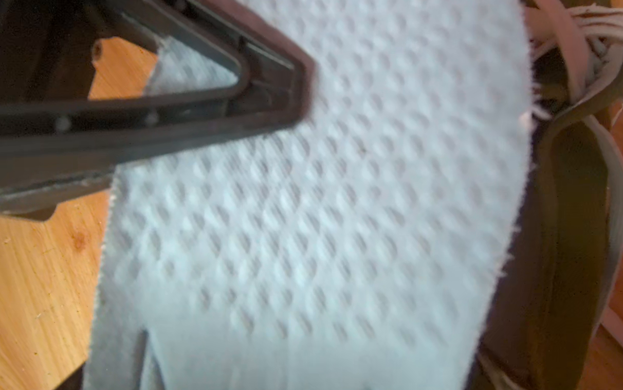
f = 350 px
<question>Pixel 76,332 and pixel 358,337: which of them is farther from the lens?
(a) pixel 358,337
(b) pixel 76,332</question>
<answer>(b)</answer>
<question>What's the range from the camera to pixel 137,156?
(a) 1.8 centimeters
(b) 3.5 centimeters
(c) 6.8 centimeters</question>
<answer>(c)</answer>
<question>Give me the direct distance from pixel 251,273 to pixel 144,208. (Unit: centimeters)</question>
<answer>2.6 centimeters.</answer>
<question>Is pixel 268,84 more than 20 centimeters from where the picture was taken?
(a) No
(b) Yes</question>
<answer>(a)</answer>
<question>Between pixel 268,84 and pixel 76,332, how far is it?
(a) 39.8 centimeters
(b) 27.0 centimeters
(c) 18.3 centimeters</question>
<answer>(b)</answer>
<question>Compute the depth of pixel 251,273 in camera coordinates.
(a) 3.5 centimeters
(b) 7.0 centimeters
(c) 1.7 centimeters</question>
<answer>(b)</answer>
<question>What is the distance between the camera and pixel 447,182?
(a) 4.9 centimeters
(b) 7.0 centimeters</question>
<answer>(b)</answer>
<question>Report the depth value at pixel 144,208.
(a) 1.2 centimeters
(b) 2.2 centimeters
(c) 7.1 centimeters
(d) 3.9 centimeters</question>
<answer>(c)</answer>
